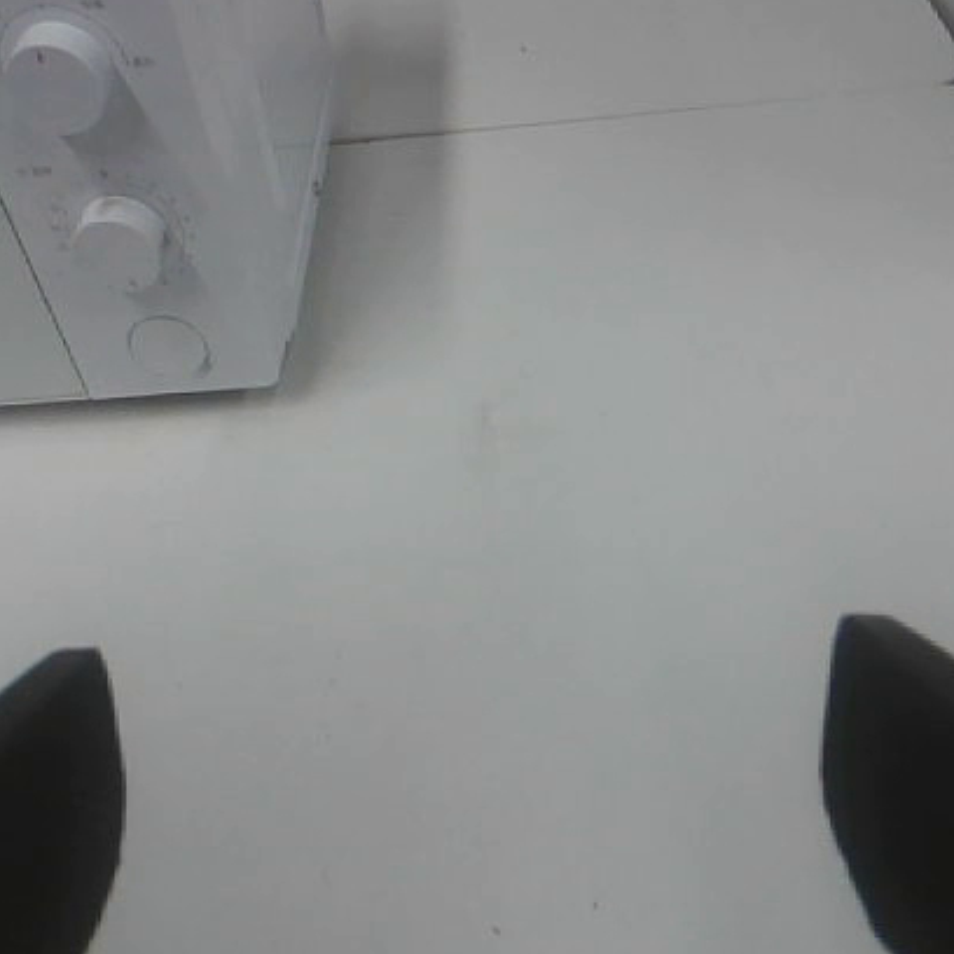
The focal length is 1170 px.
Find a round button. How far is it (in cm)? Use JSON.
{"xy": [57, 61], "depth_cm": 41.6}
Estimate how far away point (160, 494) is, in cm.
52.3
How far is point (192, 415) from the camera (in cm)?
55.9
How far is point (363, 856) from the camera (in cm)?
39.5
